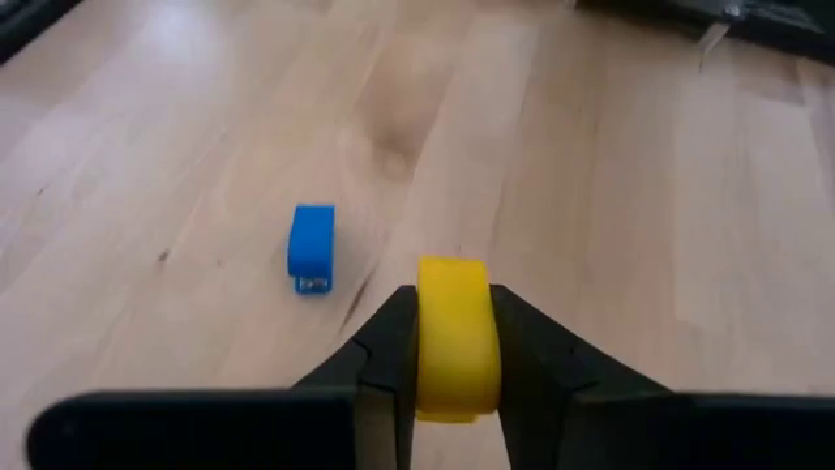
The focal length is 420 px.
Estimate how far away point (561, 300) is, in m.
0.20
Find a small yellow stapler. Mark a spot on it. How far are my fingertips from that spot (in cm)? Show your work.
Where the fingertips would meet: pixel (456, 307), depth ~ 10.9 cm
Small yellow stapler: pixel (455, 332), depth ~ 9.0 cm
Forward = object depth - fingertip depth = 9.0 - 10.9 = -1.9 cm
Right of the fingertips ~ -0.2 cm
Down from the fingertips ~ 0.2 cm
Straight-line distance = sqrt(forward**2 + right**2 + down**2) = sqrt((-1.9)**2 + (-0.2)**2 + 0.2**2) = 1.9 cm
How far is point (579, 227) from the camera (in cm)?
21.8
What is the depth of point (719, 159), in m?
0.25
